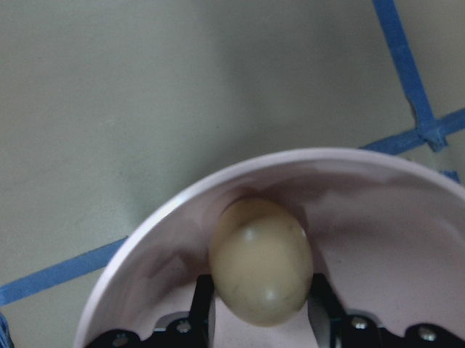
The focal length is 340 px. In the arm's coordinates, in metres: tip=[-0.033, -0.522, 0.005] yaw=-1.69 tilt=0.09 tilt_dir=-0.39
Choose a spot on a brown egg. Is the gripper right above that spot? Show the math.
Brown egg: pixel (261, 262)
Where the gripper would land: (260, 295)
Error right in the picture ≈ -0.001 m
Error up in the picture ≈ 0.023 m
Picture right, in the arm's axes = (cos(yaw), sin(yaw)) = (cos(-1.69), sin(-1.69)) = (-0.119, -0.993)
Picture up, in the arm's axes = (-sin(yaw), cos(yaw)) = (0.993, -0.119)
Move = error right · picture right + error up · picture up = -0.001 · (-0.119, -0.993) + 0.023 · (0.993, -0.119) = (0.023, -0.002) m
Goal = tip + move = (-0.033, -0.522) + (0.023, -0.002) = (-0.010, -0.524) m
Length of the move = √(0.023² + (-0.002)²) = 0.023 m
Lined up (within 0.02 m)? 0.023 ≥ 0.02, so no
